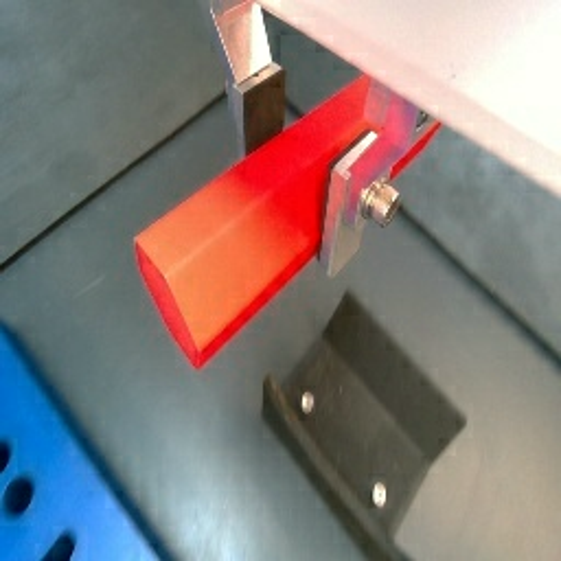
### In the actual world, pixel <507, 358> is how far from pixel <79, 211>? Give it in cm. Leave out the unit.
44.1

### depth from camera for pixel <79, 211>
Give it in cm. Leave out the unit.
36.0

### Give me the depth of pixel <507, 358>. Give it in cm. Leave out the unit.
32.0

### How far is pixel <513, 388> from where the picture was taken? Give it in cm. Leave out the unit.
30.9

